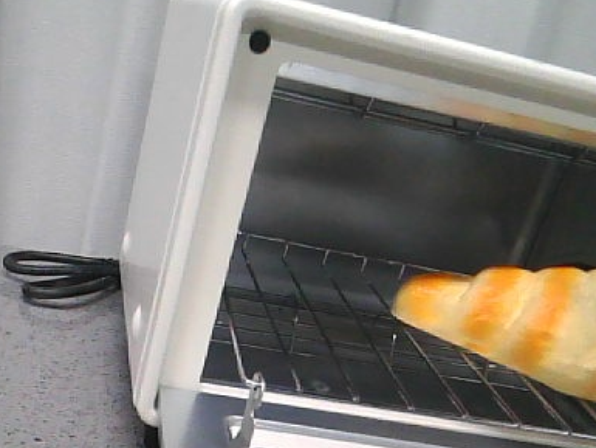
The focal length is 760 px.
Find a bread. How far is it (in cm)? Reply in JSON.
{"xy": [584, 332], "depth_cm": 32.6}
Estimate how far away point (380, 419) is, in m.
0.357
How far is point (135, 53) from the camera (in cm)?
54.5
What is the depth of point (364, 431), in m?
0.340
